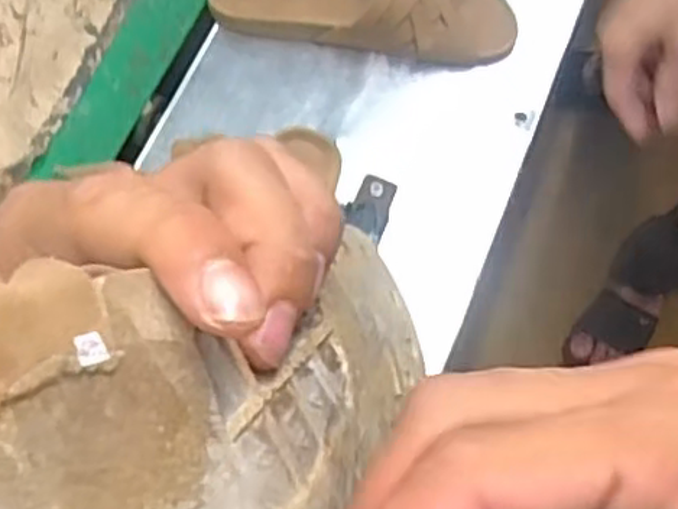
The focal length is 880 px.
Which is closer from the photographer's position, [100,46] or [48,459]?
[48,459]

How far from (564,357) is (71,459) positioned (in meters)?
1.442

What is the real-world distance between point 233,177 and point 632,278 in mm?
1345

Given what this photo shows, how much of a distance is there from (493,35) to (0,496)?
0.725 m

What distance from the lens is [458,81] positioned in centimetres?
77.3

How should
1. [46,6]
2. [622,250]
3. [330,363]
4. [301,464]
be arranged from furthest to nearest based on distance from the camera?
[622,250] → [46,6] → [330,363] → [301,464]

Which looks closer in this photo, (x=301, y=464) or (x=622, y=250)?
(x=301, y=464)

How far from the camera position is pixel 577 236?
152.9cm

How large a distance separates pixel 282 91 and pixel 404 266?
0.190 meters

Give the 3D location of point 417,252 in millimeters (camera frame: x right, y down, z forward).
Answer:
(63, -2, 714)

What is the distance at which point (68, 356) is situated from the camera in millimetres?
134

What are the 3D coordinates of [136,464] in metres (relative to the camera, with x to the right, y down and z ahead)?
(-0.032, 0.034, 0.141)

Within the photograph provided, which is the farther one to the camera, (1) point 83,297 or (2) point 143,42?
(2) point 143,42

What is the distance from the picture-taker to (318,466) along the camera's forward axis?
0.673ft

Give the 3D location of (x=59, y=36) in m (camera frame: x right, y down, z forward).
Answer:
(-0.246, -0.192, 0.764)

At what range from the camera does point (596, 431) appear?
0.161 meters

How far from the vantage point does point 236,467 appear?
0.170m

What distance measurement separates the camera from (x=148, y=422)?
0.148 meters

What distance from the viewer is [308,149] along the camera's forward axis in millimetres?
715

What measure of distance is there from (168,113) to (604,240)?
37.53 inches

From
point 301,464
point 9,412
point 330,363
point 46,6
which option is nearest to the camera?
point 9,412

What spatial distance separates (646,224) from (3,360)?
4.674 ft

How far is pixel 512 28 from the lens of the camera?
2.576 ft
